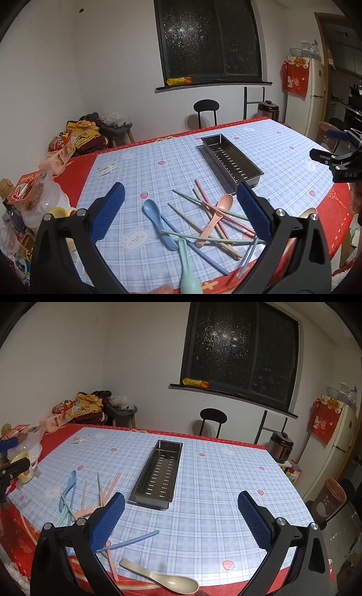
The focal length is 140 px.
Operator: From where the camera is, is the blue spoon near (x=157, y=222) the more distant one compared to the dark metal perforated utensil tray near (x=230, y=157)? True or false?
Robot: false
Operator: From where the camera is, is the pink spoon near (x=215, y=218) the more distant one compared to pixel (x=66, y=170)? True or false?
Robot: false
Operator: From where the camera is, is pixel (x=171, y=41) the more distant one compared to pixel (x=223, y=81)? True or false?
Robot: false
